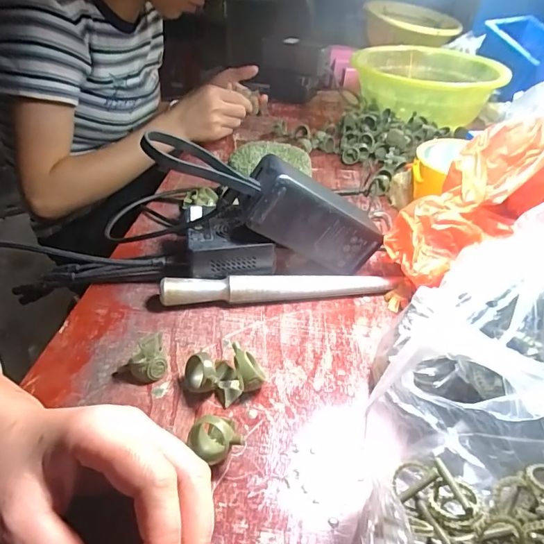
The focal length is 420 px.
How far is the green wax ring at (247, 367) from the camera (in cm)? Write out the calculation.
Opposite edges: (235, 342), (252, 391)
Actual size ~ 3.8 cm
Apparent size = sqrt((252 - 235)**2 + (391 - 342)**2) = 52 px
Distance = focal length * actual size / apparent size = 420 * 3.8 / 52 = 30.7 cm
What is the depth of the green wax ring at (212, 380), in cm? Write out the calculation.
Opposite edges: (185, 367), (243, 392)
Actual size ~ 4.4 cm
Apparent size = sqrt((243 - 185)**2 + (392 - 367)**2) = 63 px
Distance = focal length * actual size / apparent size = 420 * 4.4 / 63 = 29.3 cm
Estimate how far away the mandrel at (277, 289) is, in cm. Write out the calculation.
Opposite edges: (158, 292), (395, 286)
Actual size ~ 20.9 cm
Apparent size = sqrt((395 - 158)**2 + (292 - 286)**2) = 237 px
Distance = focal length * actual size / apparent size = 420 * 20.9 / 237 = 37.0 cm
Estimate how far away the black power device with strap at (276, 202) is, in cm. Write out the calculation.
Opposite edges: (149, 132), (364, 264)
Actual size ~ 21.1 cm
Apparent size = sqrt((364 - 149)**2 + (264 - 132)**2) = 252 px
Distance = focal length * actual size / apparent size = 420 * 21.1 / 252 = 35.2 cm
